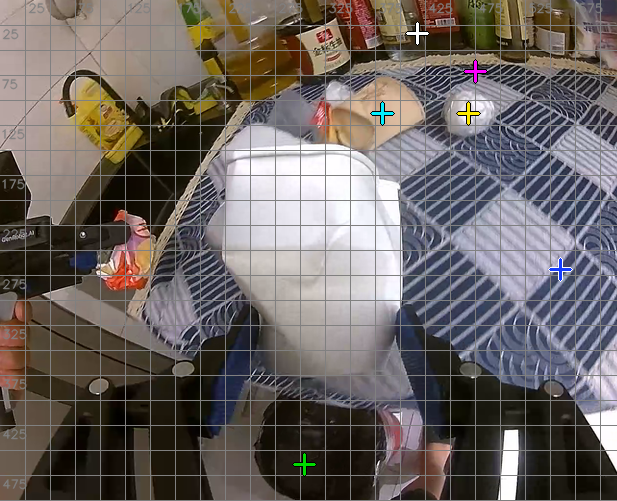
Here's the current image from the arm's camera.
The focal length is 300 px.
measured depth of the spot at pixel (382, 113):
26.6 cm
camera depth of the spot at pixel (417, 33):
34.3 cm
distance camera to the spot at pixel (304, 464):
49.3 cm
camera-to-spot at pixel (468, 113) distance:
22.4 cm
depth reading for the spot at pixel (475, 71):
31.0 cm
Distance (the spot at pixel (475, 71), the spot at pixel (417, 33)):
11.0 cm
